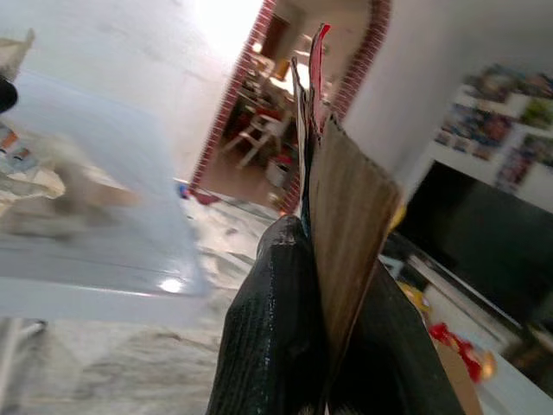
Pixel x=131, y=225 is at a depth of 43.8 cm.
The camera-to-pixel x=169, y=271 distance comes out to 39.2 cm.
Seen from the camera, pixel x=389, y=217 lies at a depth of 6.1 cm.
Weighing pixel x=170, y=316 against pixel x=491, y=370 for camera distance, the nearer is pixel x=170, y=316.
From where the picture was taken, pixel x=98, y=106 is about 91.3 cm away.
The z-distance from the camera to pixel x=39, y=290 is 29.7 cm.
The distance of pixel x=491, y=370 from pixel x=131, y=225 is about 101.0 cm.
